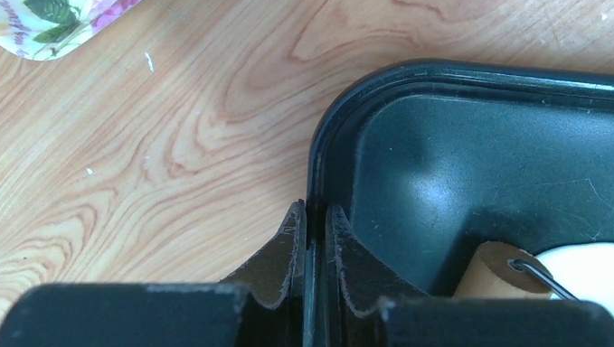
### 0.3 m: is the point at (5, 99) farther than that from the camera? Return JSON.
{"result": false}

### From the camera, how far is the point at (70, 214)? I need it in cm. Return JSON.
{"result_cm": 19.7}

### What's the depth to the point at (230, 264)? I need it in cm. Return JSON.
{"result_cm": 19.3}

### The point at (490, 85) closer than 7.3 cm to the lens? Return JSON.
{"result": false}

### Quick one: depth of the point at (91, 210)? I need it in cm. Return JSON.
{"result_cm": 19.3}

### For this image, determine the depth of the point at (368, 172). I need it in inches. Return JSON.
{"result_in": 6.1}

